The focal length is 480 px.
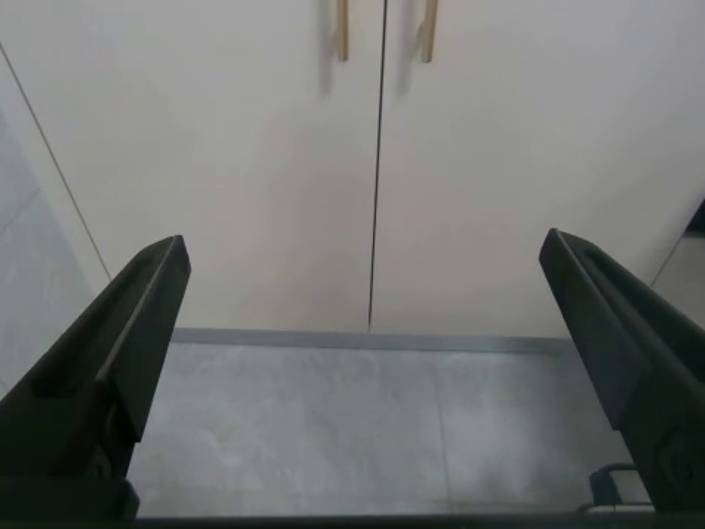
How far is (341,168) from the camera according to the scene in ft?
1.877

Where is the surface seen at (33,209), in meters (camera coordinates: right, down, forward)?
(-0.405, -0.070, 0.585)

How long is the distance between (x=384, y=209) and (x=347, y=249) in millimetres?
82

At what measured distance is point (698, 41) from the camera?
0.467 metres

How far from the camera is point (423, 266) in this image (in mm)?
678

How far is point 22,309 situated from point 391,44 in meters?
0.531

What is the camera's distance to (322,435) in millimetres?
761

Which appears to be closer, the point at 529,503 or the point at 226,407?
the point at 529,503

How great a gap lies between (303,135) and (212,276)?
272 mm

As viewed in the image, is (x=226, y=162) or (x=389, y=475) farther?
(x=389, y=475)

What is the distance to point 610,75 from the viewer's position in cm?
49.0

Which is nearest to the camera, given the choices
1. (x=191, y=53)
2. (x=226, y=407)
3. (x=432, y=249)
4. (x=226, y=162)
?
(x=191, y=53)

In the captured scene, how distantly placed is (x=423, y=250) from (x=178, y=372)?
1.603ft

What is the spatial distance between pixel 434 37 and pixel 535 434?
0.616m

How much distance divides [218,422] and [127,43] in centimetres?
56.6

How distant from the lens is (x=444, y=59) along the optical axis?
0.482 meters

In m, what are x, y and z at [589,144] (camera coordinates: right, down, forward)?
(0.264, -0.133, 0.545)

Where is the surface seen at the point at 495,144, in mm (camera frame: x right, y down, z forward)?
(160, -135, 547)

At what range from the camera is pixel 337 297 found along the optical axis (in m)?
0.727

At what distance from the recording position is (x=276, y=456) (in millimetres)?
735

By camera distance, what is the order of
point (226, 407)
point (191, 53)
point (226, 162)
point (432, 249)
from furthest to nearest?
1. point (226, 407)
2. point (432, 249)
3. point (226, 162)
4. point (191, 53)

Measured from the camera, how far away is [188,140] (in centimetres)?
55.0

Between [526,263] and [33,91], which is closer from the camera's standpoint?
[33,91]
